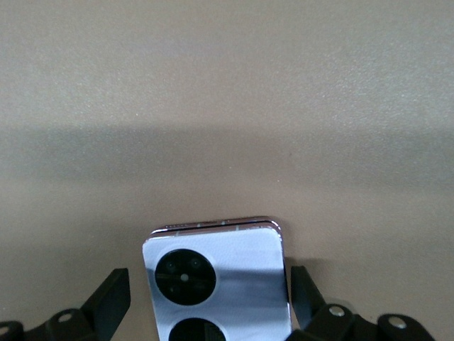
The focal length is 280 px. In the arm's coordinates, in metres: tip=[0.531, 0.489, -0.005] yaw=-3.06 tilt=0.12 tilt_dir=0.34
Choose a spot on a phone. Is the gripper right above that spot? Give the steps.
Phone: pixel (216, 278)
Spot straight below the gripper: (210, 271)
Offset right in the picture ~ 0.008 m
Offset up in the picture ~ 0.008 m, after correcting for the viewing angle (in raw pixels, the point is below the landing spot)
Picture right, in the arm's axes = (cos(yaw), sin(yaw)) = (cos(-3.06), sin(-3.06)) = (-0.997, -0.082)
Picture up, in the arm's axes = (-sin(yaw), cos(yaw)) = (0.082, -0.997)
Move = offset right * picture right + offset up * picture up = 0.008 * (-0.997, -0.082) + 0.008 * (0.082, -0.997) = (-0.007, -0.009) m
New position = tip + move = (0.531, 0.489) + (-0.007, -0.009) = (0.524, 0.480) m
Distance to move = sqrt((-0.007)**2 + (-0.009)**2) = 0.011 m
Lined up (within 0.02 m)? 0.011 < 0.02, so yes
